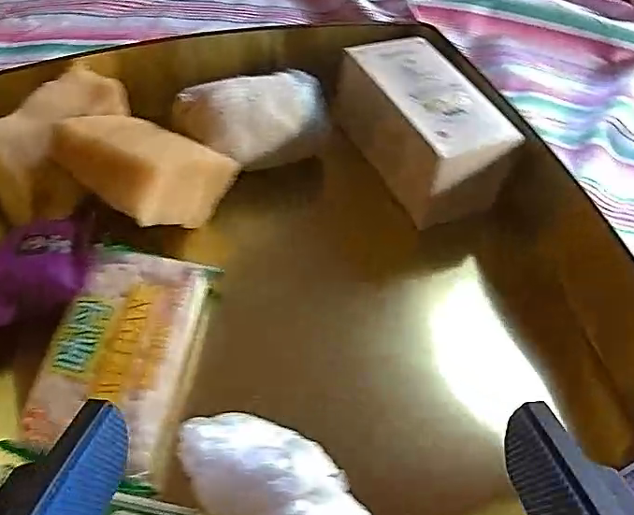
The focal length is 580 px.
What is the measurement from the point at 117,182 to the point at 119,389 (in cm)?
8.2

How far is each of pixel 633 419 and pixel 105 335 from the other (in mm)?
225

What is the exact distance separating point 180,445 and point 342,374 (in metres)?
0.084

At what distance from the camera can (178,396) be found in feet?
0.707

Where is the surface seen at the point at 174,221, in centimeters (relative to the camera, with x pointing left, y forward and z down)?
(6.3, 24.9, -1.6)

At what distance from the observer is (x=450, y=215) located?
0.942 feet

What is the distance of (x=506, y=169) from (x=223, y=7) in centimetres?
26.7

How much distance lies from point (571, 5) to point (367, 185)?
1.257ft

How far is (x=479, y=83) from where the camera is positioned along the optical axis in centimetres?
29.1

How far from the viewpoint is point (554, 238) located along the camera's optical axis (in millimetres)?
267

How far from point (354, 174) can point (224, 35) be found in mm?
106

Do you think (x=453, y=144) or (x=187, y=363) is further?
(x=453, y=144)

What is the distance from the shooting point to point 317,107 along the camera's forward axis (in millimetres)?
287

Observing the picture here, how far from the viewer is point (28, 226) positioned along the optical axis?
222 mm

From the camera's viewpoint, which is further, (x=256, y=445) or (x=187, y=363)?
(x=187, y=363)

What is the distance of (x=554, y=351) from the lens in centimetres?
24.9

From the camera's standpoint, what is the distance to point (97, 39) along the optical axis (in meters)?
0.376

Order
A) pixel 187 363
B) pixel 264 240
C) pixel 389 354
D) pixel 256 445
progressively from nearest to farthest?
pixel 256 445 < pixel 187 363 < pixel 389 354 < pixel 264 240

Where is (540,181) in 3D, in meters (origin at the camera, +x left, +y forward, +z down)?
(-0.111, 0.268, -0.037)

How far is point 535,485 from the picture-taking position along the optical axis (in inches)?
3.81

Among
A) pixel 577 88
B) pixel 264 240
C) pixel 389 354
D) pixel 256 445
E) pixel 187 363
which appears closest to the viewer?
pixel 256 445

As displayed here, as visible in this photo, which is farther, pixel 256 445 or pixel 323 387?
pixel 323 387

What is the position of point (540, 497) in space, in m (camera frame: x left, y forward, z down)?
(-0.041, 0.094, 0.044)
